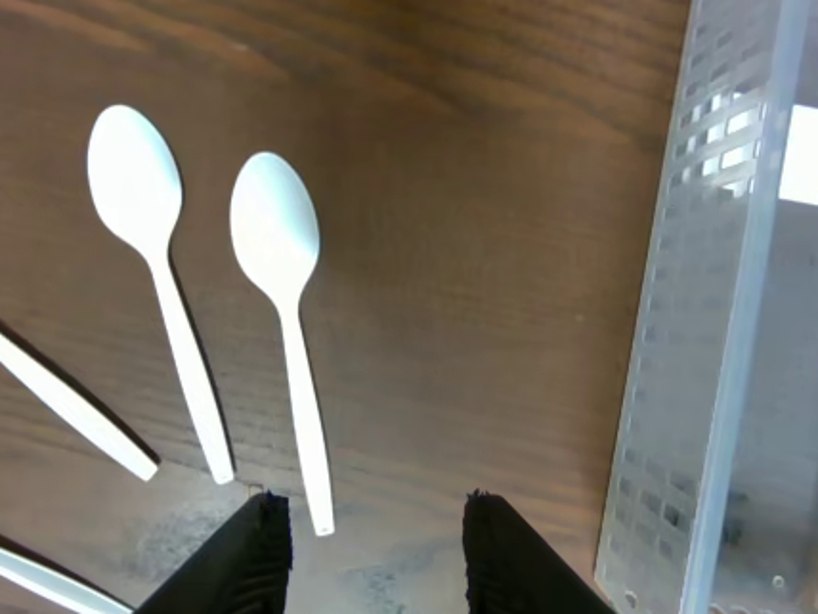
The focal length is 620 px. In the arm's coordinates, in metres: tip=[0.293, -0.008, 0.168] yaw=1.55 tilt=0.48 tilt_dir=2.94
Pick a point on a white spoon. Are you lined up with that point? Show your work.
White spoon: pixel (132, 171)
Going straight down, the gripper lands at: (327, 389)
Offset right in the picture ≈ -0.086 m
Offset up in the picture ≈ 0.094 m
Picture right, in the arm's axes = (cos(yaw), sin(yaw)) = (cos(1.55), sin(1.55)) = (0.021, 1.000)
Picture up, in the arm's axes = (-sin(yaw), cos(yaw)) = (-1.000, 0.021)
Move = offset right × picture right + offset up × picture up = -0.086 × (0.021, 1.000) + 0.094 × (-1.000, 0.021) = (-0.096, -0.084) m
Goal = tip + move = (0.293, -0.008) + (-0.096, -0.084) = (0.197, -0.092) m
Length of the move = √((-0.096)² + (-0.084)²) = 0.128 m
Lined up (within 0.02 m)? 0.128 ≥ 0.02, so no
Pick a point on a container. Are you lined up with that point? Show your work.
Container: pixel (788, 542)
Going straight down, the gripper lands at: (327, 389)
Offset right in the picture ≈ 0.222 m
Offset up in the picture ≈ -0.072 m
Picture right, in the arm's axes = (cos(yaw), sin(yaw)) = (cos(1.55), sin(1.55)) = (0.021, 1.000)
Picture up, in the arm's axes = (-sin(yaw), cos(yaw)) = (-1.000, 0.021)
Move = offset right × picture right + offset up × picture up = 0.222 × (0.021, 1.000) + (-0.072) × (-1.000, 0.021) = (0.077, 0.220) m
Goal = tip + move = (0.293, -0.008) + (0.077, 0.220) = (0.370, 0.212) m
Length of the move = √(0.077² + 0.220²) = 0.233 m
Lined up (within 0.02 m)? 0.233 ≥ 0.02, so no
